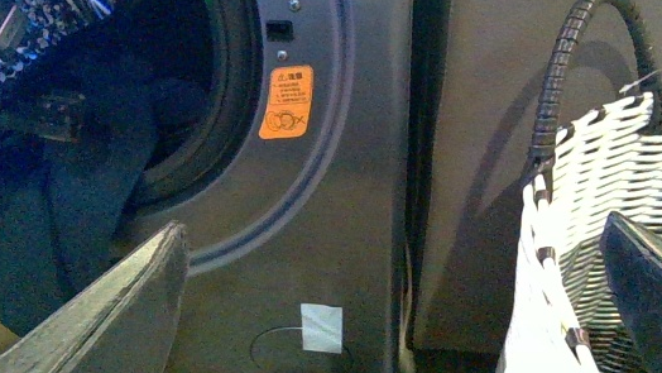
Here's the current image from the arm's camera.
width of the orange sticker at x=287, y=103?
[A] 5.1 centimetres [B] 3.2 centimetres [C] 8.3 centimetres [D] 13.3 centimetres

[B] 3.2 centimetres

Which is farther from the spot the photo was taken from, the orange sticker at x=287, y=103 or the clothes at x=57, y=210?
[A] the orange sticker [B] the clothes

[B] the clothes

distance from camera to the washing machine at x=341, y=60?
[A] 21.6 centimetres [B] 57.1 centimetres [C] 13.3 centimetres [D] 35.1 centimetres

[D] 35.1 centimetres

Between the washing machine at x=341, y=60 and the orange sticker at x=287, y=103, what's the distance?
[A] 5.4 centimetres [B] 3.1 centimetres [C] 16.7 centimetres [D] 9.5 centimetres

[A] 5.4 centimetres

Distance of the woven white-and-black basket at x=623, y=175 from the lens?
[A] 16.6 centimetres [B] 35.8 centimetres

[B] 35.8 centimetres

